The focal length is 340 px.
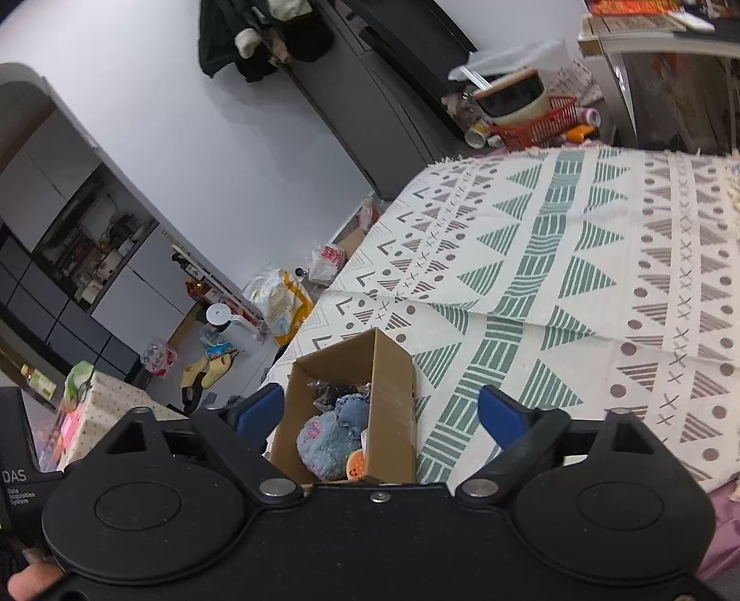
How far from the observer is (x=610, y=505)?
0.04 m

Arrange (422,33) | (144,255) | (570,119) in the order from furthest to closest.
1. (144,255)
2. (422,33)
3. (570,119)

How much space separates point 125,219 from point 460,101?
256.4cm

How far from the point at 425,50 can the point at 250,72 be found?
0.89 m

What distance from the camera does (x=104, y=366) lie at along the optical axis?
2236mm

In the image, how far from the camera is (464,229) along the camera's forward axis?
585mm

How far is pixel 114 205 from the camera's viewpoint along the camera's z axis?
2125mm

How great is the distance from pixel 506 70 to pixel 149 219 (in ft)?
8.41

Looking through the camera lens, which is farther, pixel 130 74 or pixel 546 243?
pixel 130 74

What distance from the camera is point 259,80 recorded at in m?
1.24

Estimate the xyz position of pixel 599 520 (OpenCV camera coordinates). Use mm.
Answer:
(37, 36, 41)

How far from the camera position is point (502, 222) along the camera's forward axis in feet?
1.77

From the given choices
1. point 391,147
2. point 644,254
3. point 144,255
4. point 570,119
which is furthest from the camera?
point 144,255

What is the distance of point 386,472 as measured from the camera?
307 millimetres

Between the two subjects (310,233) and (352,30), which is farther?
(310,233)

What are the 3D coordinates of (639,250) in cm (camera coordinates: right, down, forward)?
(33.4, -7.0, 34.9)

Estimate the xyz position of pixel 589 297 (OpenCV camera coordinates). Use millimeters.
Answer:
(250, -9, 357)

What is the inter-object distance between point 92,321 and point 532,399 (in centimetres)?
312.5

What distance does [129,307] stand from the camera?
6.630ft

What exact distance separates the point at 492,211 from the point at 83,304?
2684mm

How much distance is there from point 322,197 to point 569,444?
5.592 feet

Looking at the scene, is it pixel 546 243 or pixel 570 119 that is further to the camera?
pixel 570 119

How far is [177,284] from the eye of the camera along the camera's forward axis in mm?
2251
